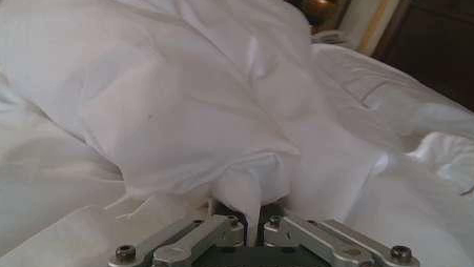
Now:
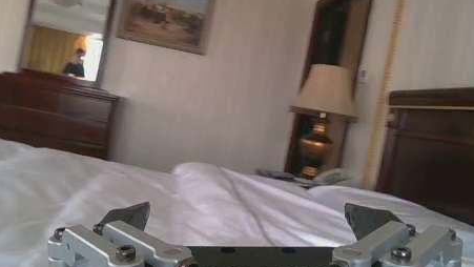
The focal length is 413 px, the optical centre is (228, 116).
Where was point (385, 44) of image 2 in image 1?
out of view
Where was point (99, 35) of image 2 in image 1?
out of view
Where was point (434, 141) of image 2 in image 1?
[449, 18]
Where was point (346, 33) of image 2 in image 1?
out of view
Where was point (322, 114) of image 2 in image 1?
out of view
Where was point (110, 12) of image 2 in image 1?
out of view
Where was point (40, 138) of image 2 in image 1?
out of view
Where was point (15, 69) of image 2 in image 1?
out of view
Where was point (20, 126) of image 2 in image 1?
out of view
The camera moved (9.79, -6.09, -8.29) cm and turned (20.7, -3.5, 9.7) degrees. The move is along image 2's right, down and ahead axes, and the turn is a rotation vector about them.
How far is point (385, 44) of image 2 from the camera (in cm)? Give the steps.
Match in image 1: out of view, so can't triangulate
Depth ≈ 248.4 cm
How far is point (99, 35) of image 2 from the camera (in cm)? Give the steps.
Match in image 1: out of view, so can't triangulate
Depth ≈ 361.4 cm
